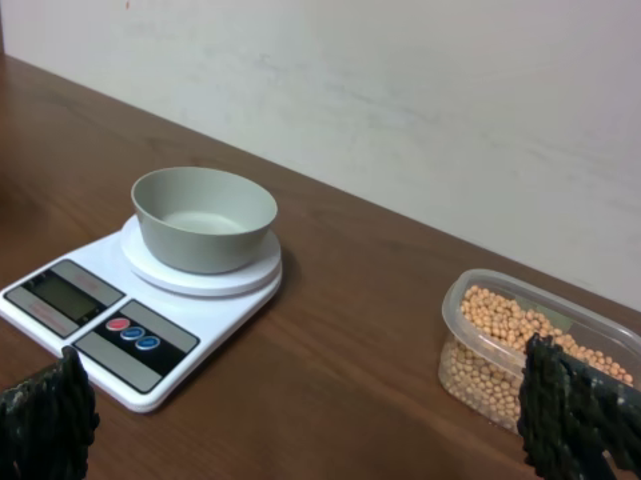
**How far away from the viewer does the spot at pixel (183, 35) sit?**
68.5 cm

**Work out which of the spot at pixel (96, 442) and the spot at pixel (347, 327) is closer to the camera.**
the spot at pixel (96, 442)

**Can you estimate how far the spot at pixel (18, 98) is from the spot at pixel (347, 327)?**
69.8 cm

